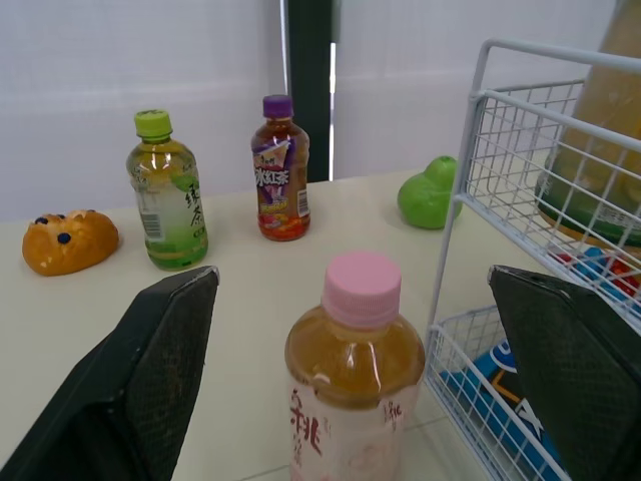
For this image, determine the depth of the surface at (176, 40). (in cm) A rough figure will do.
58 cm
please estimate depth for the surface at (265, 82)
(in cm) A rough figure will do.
64 cm
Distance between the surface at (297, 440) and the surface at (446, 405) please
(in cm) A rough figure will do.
13 cm
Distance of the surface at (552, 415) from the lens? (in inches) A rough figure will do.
3 in
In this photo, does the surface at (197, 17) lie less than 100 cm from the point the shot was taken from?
yes
